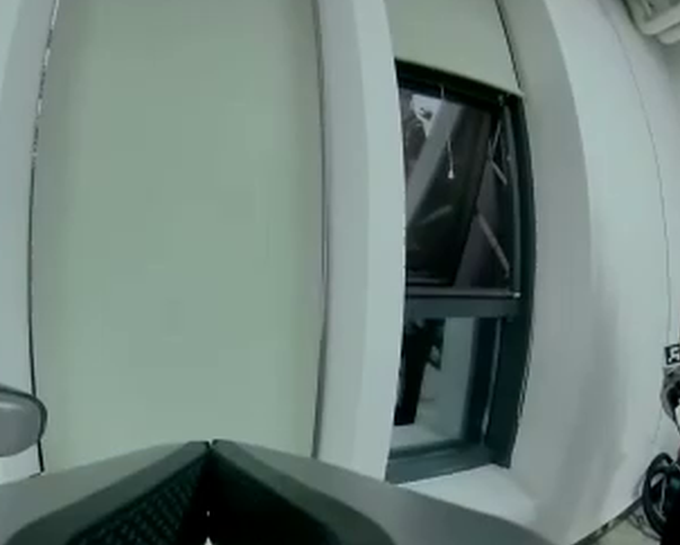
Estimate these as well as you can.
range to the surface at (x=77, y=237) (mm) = 674
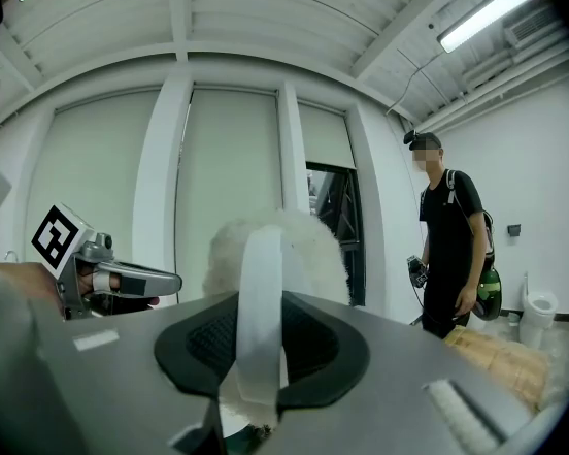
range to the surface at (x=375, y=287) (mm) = 1367
